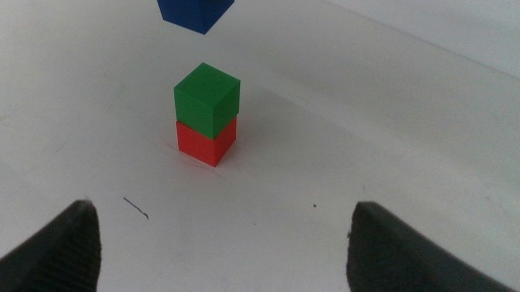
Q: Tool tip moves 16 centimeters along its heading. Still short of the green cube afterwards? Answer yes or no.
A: yes
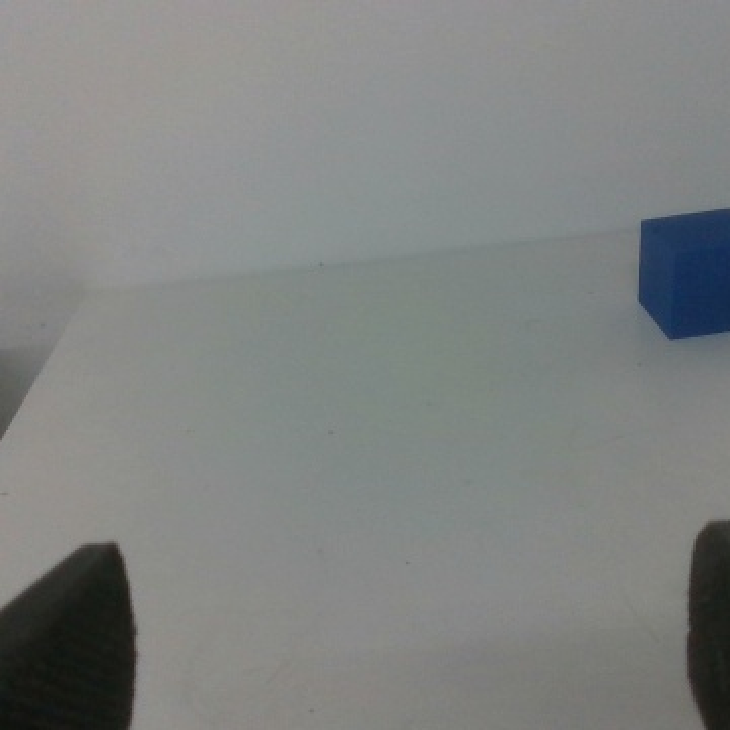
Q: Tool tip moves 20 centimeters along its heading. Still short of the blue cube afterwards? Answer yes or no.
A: yes
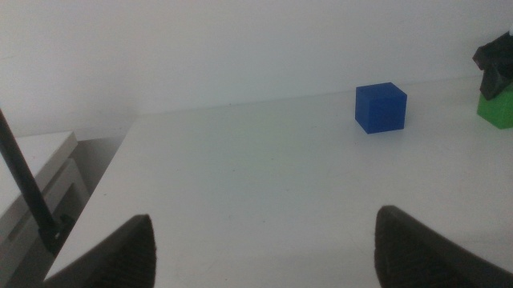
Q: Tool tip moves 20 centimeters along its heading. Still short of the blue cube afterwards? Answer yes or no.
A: yes
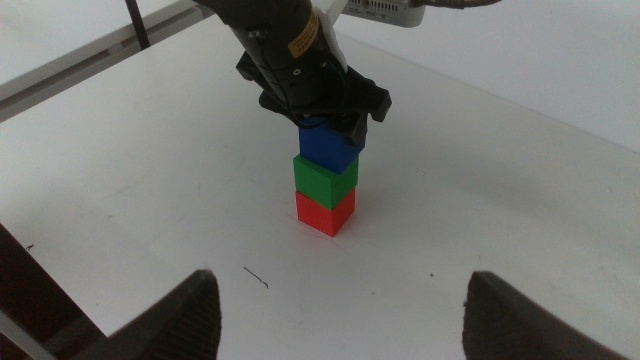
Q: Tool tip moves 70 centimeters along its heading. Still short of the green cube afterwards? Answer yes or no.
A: no
